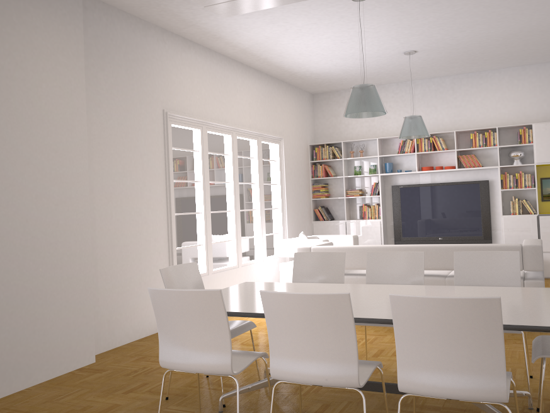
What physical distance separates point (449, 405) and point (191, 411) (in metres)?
1.70

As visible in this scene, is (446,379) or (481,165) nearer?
(446,379)

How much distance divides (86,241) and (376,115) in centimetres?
321

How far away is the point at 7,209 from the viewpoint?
433 cm

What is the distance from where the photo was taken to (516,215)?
9.08 m

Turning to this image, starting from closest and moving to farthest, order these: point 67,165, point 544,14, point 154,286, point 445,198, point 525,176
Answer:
point 67,165 < point 154,286 < point 544,14 < point 525,176 < point 445,198

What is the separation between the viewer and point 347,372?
2714 millimetres

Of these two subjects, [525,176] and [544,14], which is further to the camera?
[525,176]

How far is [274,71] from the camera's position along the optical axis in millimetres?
8928

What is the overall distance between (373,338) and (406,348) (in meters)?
3.03

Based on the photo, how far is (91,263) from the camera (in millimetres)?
5121

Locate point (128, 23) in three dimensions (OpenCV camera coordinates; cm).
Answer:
(-158, -198, 598)

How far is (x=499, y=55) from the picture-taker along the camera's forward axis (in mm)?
8517

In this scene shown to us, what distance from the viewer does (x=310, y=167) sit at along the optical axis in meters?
10.6

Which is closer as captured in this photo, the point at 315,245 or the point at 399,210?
the point at 315,245

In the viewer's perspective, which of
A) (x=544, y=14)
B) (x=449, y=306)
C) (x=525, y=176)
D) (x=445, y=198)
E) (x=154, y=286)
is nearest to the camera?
(x=449, y=306)

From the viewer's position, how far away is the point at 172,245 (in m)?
6.50

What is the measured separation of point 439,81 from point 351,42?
3.07 meters

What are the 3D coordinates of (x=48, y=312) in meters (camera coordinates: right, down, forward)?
(-1.88, 0.88, 4.66)

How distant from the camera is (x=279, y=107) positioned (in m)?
9.45

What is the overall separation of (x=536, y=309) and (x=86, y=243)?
3737 mm

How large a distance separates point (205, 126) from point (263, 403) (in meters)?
4.28

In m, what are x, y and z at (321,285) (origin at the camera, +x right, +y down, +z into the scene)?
(0.36, 0.60, 4.31)
